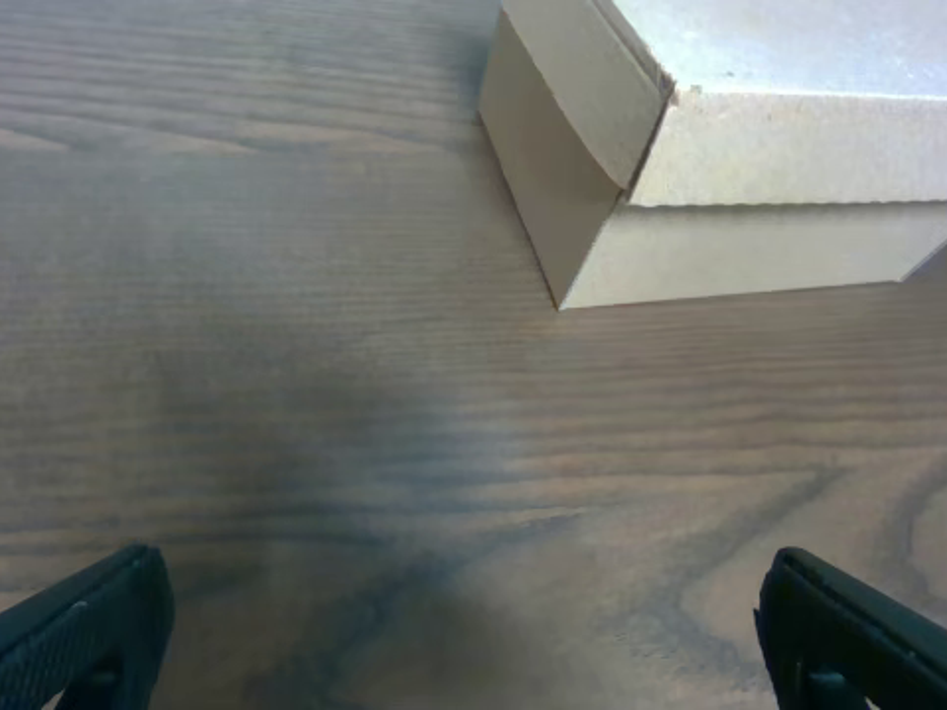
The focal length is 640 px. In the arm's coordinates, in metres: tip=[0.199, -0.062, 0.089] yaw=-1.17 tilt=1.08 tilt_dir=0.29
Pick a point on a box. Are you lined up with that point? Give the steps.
Box: at (764, 178)
Where the gripper would land if lowered vertically: (382, 684)
Gap right in the image: about 0.106 m
Gap up in the image: about 0.142 m
Image right, in the arm's axes = (cos(yaw), sin(yaw)) = (cos(-1.17), sin(-1.17)) = (0.390, -0.921)
Image up, in the arm's axes = (-sin(yaw), cos(yaw)) = (0.921, 0.390)
Move = gap right * image right + gap up * image up = 0.106 * (0.390, -0.921) + 0.142 * (0.921, 0.390) = (0.172, -0.042) m
Target = tip + move = (0.199, -0.062) + (0.172, -0.042) = (0.371, -0.104) m
Distance to move = sqrt(0.172^2 + (-0.042)^2) = 0.177 m
Lined up (within 0.02 m)? 0.177 >= 0.02, so no
